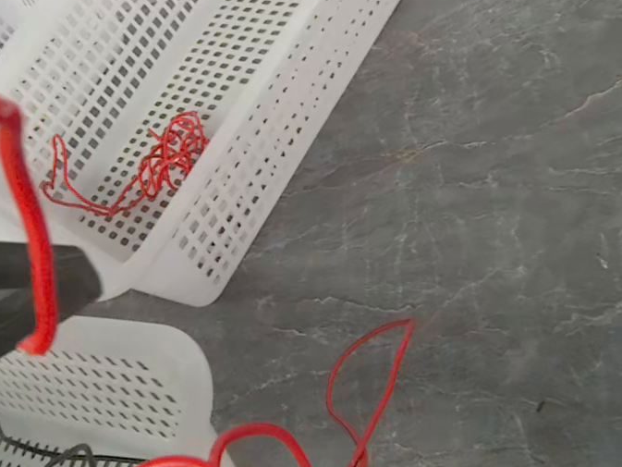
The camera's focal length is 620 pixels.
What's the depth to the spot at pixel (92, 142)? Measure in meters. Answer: It's about 0.52 m away.
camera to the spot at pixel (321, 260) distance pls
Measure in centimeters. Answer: Its depth is about 39 cm.
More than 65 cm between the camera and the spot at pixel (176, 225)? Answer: nope
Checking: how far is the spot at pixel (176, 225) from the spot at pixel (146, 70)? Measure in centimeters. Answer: I'd say 28 cm.
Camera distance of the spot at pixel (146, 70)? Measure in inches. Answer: 21 in.
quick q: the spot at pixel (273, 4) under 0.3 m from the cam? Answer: nope
